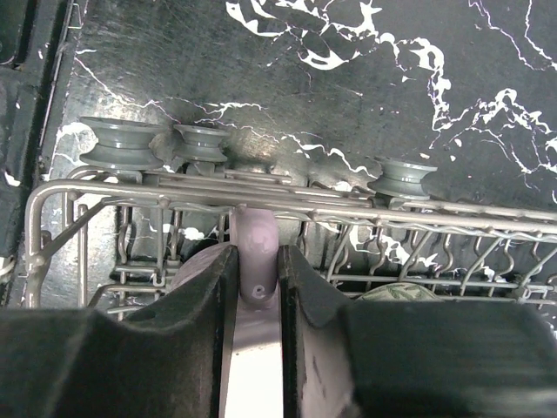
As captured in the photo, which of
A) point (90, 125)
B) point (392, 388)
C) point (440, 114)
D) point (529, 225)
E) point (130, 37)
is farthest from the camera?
point (440, 114)

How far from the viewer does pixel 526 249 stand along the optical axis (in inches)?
11.42

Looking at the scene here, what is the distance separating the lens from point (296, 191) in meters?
0.161

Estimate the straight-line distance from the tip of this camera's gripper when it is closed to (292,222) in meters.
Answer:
0.093

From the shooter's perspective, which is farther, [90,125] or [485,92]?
[485,92]

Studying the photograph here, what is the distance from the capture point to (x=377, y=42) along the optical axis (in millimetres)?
220

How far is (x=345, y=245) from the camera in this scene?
0.829ft

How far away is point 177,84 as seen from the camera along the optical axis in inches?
7.96

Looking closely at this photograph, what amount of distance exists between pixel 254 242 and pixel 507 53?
239 millimetres

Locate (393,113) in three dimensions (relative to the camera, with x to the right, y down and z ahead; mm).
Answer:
(79, -68, 235)

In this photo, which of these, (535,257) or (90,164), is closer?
(90,164)

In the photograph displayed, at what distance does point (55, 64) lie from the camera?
189 mm

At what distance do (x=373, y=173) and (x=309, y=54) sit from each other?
0.299 feet

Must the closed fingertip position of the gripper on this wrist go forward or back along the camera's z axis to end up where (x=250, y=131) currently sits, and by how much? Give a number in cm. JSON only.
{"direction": "forward", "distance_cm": 6.9}

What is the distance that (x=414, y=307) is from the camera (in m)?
0.034

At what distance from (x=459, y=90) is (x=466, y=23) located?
0.139 feet

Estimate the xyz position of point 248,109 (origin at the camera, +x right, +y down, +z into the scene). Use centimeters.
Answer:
(-1.9, -6.4, 21.4)

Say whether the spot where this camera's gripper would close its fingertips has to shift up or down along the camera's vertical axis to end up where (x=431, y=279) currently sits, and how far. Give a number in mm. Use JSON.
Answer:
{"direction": "down", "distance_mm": 37}

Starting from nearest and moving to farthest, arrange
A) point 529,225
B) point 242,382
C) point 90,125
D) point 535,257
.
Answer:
point 90,125
point 242,382
point 529,225
point 535,257

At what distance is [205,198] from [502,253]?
0.269 meters

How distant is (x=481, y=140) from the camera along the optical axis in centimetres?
25.4

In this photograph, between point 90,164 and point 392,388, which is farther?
point 90,164

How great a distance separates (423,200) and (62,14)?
0.212 m

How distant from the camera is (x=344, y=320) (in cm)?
3.6

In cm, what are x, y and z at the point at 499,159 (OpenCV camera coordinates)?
(17.0, -4.0, 26.2)

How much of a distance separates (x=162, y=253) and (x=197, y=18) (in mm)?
144

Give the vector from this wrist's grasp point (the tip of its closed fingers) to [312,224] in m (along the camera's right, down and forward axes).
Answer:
(0.032, -0.008, 0.094)
